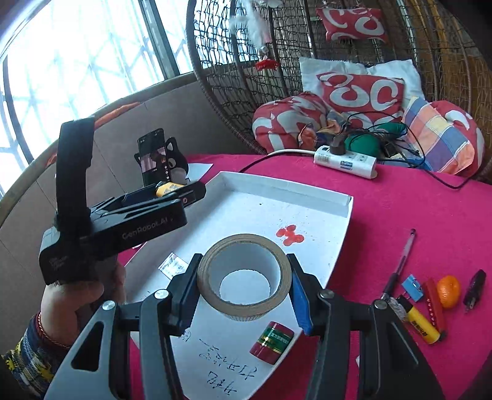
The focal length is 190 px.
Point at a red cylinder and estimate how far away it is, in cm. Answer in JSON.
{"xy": [271, 342], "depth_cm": 14.1}
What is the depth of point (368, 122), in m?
0.536
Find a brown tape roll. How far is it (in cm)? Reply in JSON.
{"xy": [244, 277], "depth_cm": 23.0}
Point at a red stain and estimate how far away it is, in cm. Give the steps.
Pixel: (289, 235)
Endpoints: (283, 227), (295, 243)
Size in pixels = sqrt((295 - 283)^2 + (243 - 227)^2) = 20 px
Physical size: about 2.9 cm
Depth = focal length * physical size / size in pixels = 190 * 2.9 / 20 = 27.6 cm
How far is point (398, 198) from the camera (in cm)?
24.0
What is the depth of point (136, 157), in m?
0.393
